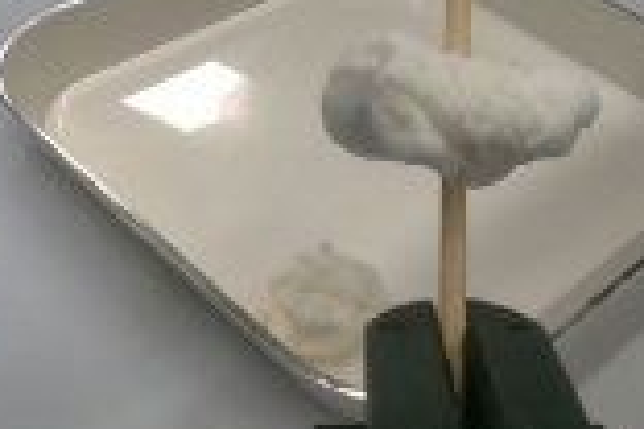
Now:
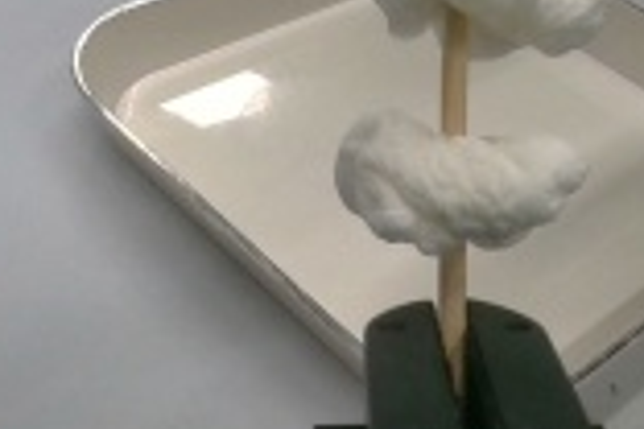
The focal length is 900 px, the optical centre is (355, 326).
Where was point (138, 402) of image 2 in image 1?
[72, 424]
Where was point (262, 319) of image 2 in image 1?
[199, 330]
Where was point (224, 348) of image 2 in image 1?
[161, 362]
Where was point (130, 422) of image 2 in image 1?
out of view
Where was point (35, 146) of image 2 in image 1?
out of view
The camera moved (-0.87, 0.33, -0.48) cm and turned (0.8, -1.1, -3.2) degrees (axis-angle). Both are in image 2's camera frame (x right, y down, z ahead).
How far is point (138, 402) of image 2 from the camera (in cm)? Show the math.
Same point in image 1: (72, 424)
Lens distortion: small
Without the rotation = (72, 424) rotated by (-0.8, 1.1, 3.2) degrees = (85, 421)
Disparity in x = 85 − 138 = -53 px
Pixels from centre = 85 − 355 = -270 px
Depth = (focal length × move right − pixels from centre × move ahead) ÷ disparity = (900 × (-0.87) − (-270) × (-0.48)) ÷ (-53) = (-783 − 129.6) ÷ (-53) = -912.6 ÷ (-53) = 17.2 cm
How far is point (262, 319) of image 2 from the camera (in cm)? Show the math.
Same point in image 1: (199, 330)
Lens distortion: small
Without the rotation = (199, 330) rotated by (-0.8, 1.1, 3.2) degrees = (216, 334)
Disparity in x = 216 − 262 = -46 px
Pixels from centre = 216 − 355 = -139 px
Depth = (focal length × move right − pixels from centre × move ahead) ÷ disparity = (900 × (-0.87) − (-139) × (-0.48)) ÷ (-46) = (-783 − 66.72) ÷ (-46) = -849.72 ÷ (-46) = 18.5 cm
